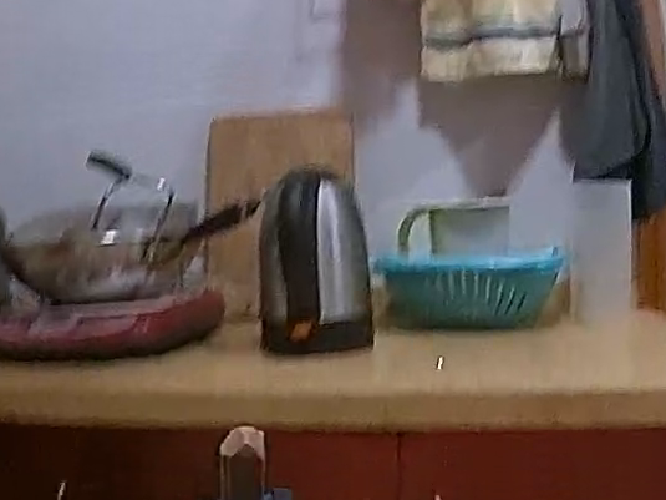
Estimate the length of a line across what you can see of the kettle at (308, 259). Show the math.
True size ≈ 13.7 cm
Opposite edges: (260, 262), (367, 257)
Size in pixels = √((367 − 260)² + (262 − 257)²) = 107 px
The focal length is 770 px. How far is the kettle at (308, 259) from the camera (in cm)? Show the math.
Distance from the camera = focal length × true size ÷ size in pixels = 770 × 13.7 ÷ 107 = 98.6 cm
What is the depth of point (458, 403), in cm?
74.0
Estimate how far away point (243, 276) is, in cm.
129.2
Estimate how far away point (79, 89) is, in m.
1.393
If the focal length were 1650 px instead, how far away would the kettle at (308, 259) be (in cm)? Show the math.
Distance from the camera = focal length × true size ÷ size in pixels = 1650 × 13.7 ÷ 107 = 211.3 cm
